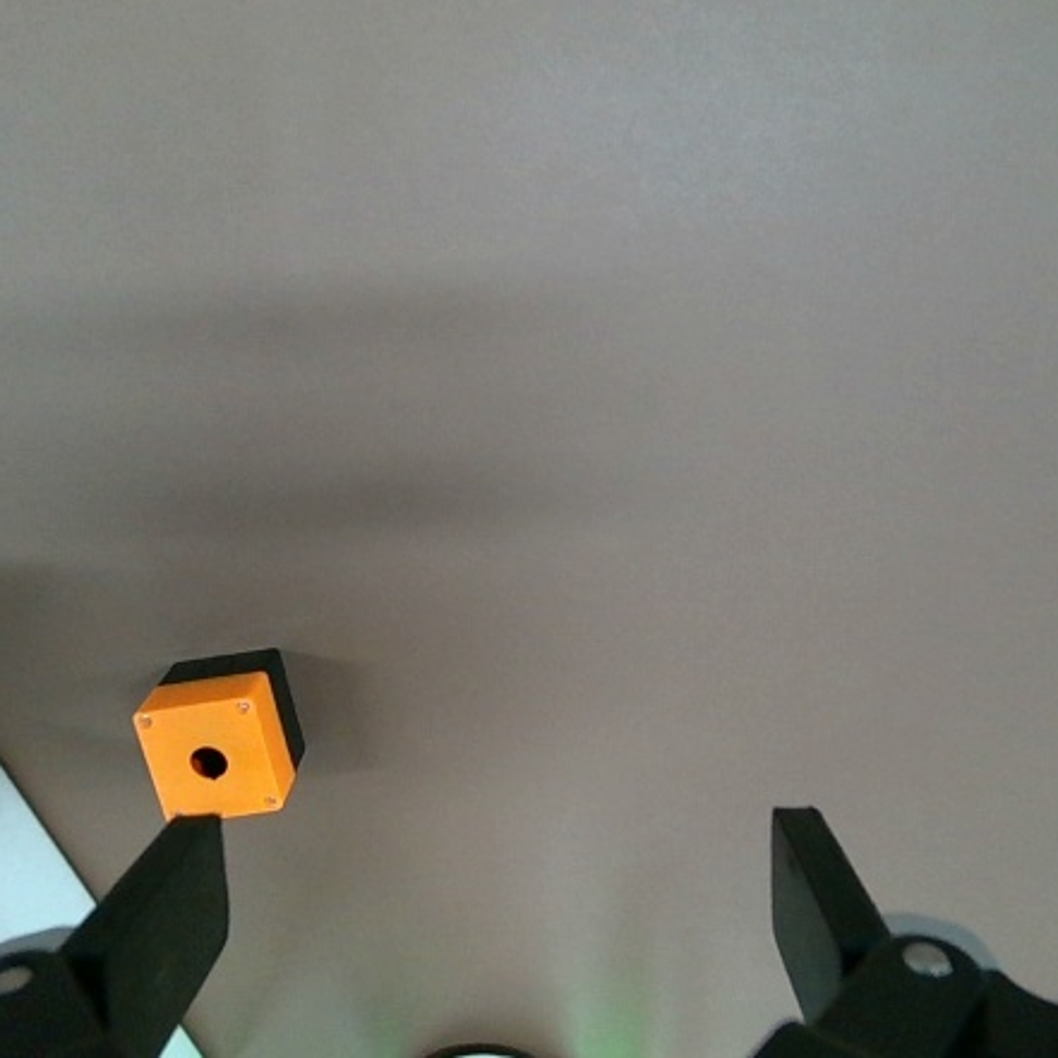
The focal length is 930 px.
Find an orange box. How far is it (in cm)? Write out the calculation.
Position in the image: (221, 756)
Edges: (206, 661), (232, 817)
Apparent size = sqrt((232 - 206)**2 + (817 - 661)**2) = 158 px
Physical size ~ 9.7 cm
Depth = focal length * physical size / apparent size = 930 * 9.7 / 158 = 57.1 cm
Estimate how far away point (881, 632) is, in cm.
60.5
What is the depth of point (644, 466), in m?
0.57
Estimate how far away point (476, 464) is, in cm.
56.4
